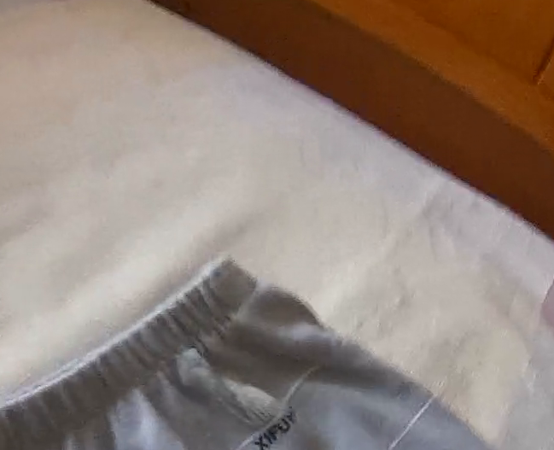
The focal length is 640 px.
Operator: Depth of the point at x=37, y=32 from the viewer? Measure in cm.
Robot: 36.0 cm
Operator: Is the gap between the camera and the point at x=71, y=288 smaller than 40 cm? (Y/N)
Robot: Y
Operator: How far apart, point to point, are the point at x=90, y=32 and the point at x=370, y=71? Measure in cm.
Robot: 18.0 cm
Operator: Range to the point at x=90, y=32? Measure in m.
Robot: 0.378 m
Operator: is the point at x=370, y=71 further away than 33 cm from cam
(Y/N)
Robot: Y
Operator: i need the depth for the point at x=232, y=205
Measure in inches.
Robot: 11.3 in
